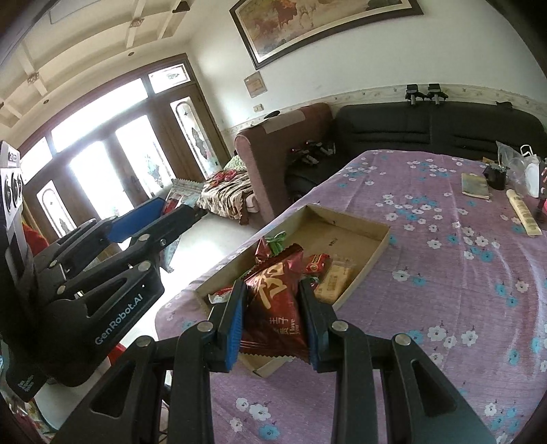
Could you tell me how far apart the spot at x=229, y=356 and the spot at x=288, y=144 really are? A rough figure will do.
about 156 centimeters
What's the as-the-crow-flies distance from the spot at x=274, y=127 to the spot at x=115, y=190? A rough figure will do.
about 237 centimeters
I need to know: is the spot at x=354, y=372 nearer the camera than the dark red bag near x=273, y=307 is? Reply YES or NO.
YES
